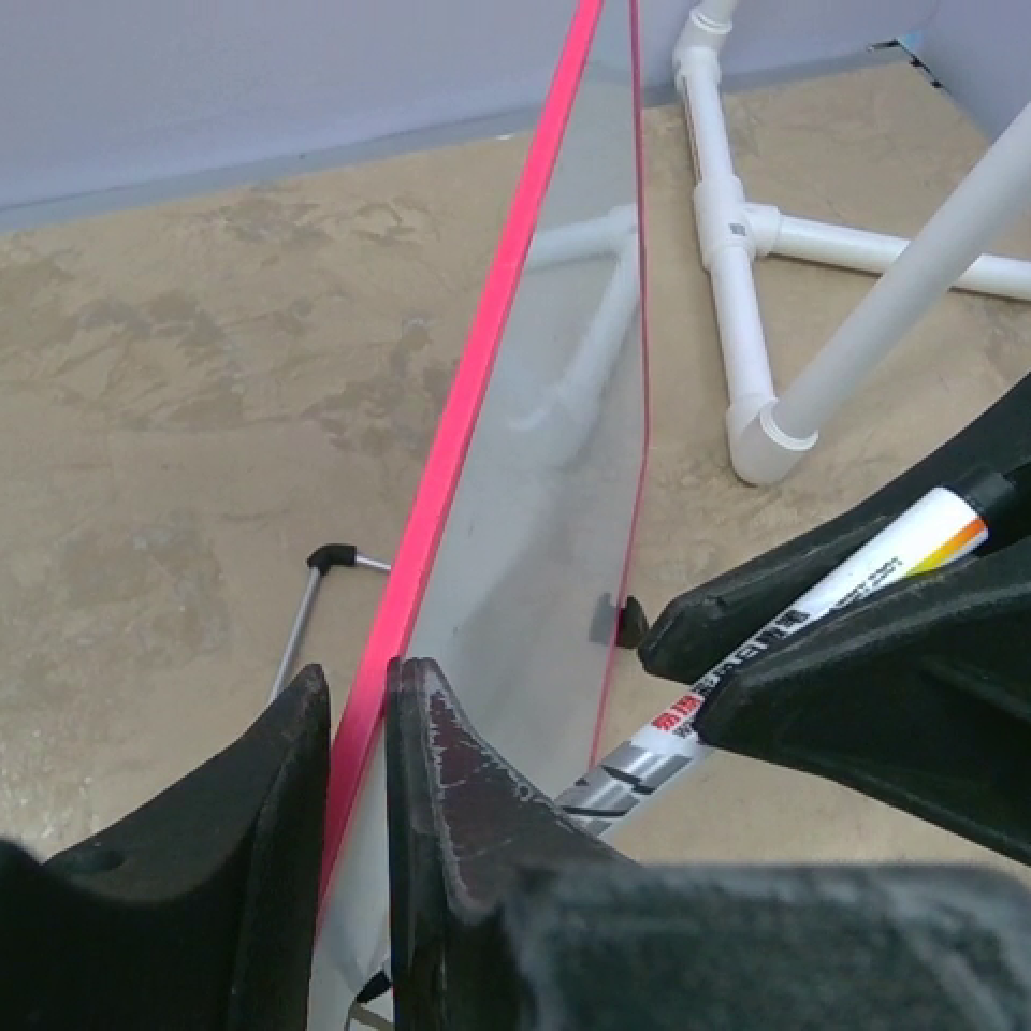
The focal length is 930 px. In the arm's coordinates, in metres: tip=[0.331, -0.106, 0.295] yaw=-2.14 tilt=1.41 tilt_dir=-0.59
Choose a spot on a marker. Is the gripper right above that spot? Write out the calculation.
Marker: pixel (935, 535)
Going straight down, the gripper lands at: (309, 938)
Error right in the picture ≈ 0.086 m
Error up in the picture ≈ 0.017 m
Picture right, in the arm's axes = (cos(yaw), sin(yaw)) = (cos(-2.14), sin(-2.14)) = (-0.539, -0.842)
Picture up, in the arm's axes = (-sin(yaw), cos(yaw)) = (0.842, -0.539)
Move = error right × picture right + error up × picture up = 0.086 × (-0.539, -0.842) + 0.017 × (0.842, -0.539) = (-0.032, -0.082) m
Goal = tip + move = (0.331, -0.106) + (-0.032, -0.082) = (0.299, -0.188) m
Distance to move = √((-0.032)² + (-0.082)²) = 0.088 m
Lined up (within 0.02 m)? 0.088 ≥ 0.02, so no
